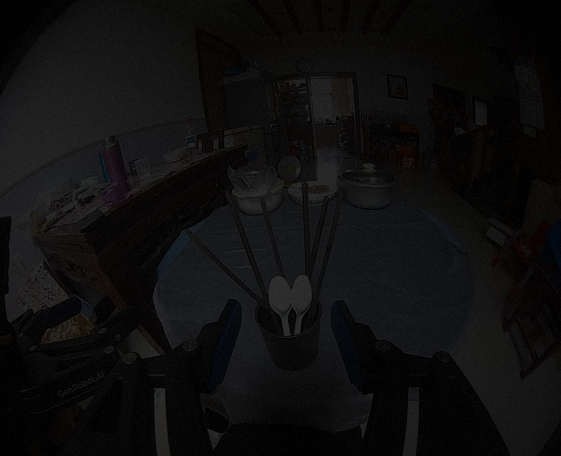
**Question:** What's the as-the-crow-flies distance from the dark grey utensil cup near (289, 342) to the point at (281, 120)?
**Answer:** 430.4 cm.

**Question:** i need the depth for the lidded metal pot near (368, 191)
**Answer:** 66.1 cm.

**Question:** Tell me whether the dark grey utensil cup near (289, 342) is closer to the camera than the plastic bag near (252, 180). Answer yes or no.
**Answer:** Yes.

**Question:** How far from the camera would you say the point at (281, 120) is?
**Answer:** 368.0 cm.

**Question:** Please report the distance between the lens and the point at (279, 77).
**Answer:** 372.9 cm.

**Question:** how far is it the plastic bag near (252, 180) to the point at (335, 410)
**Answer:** 65.9 cm.

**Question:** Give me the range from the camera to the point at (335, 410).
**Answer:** 22.6 cm.

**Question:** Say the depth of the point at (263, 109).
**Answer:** 265.9 cm.

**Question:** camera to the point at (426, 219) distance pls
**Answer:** 61.0 cm.

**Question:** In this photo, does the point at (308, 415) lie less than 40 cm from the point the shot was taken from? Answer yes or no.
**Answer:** Yes.

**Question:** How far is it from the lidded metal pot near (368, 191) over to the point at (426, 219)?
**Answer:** 22.5 cm.

